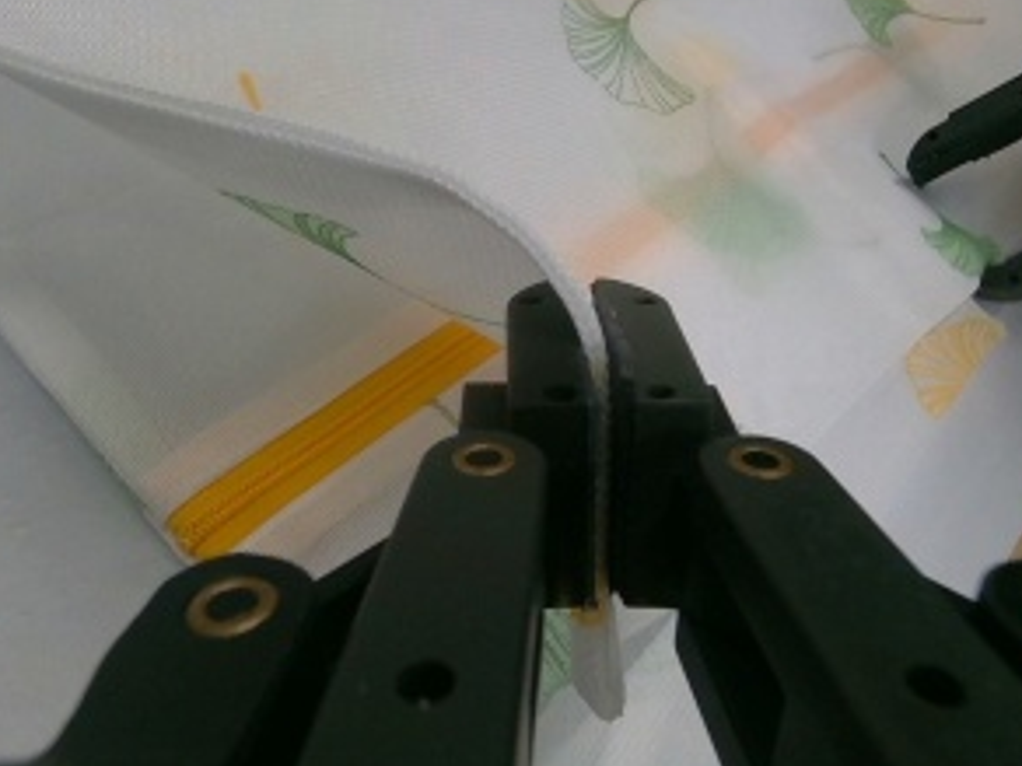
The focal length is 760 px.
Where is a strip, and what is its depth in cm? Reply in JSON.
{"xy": [215, 519], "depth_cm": 13.8}
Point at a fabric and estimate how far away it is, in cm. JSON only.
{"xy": [274, 274], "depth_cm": 16.4}
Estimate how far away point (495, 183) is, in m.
0.197
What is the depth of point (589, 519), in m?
0.087
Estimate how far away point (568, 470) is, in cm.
8.6
